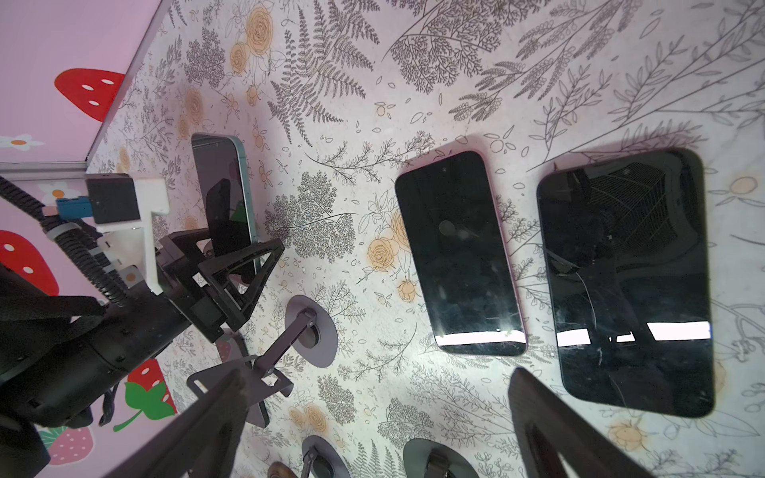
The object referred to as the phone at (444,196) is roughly 0.145m long.
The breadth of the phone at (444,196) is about 0.069m.
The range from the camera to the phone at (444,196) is 0.199m.
